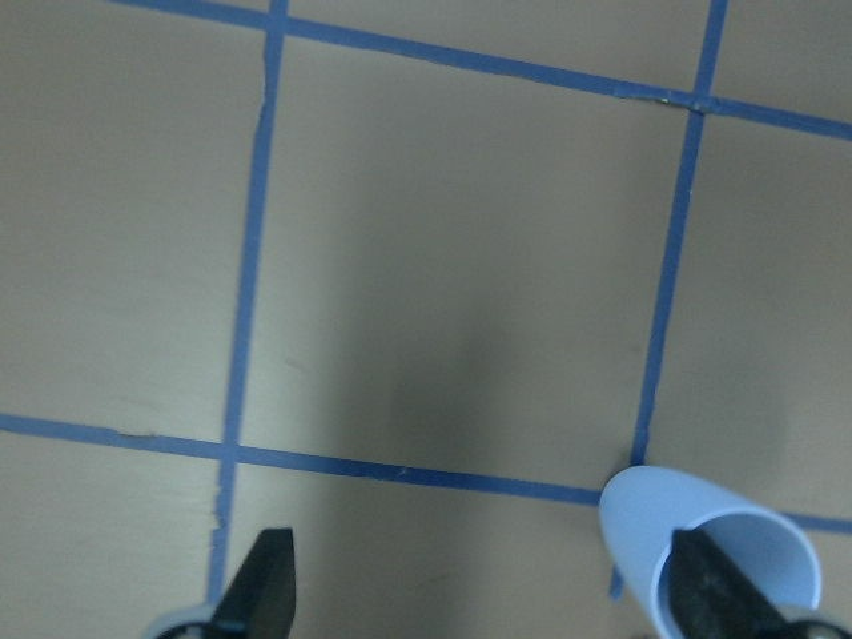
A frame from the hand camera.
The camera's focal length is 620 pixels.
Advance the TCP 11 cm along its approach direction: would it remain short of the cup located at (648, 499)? yes
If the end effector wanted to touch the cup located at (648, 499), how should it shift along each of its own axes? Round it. 10 cm right; 6 cm down; 16 cm forward
